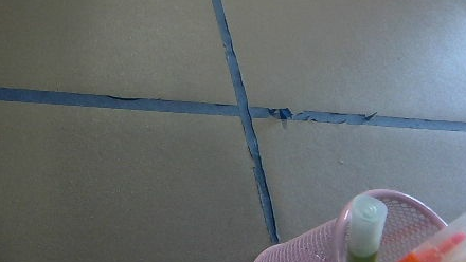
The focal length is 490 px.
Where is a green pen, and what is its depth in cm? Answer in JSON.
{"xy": [369, 210], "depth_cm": 23.2}
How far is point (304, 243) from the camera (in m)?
0.275
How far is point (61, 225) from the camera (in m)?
0.292
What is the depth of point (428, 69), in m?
0.513
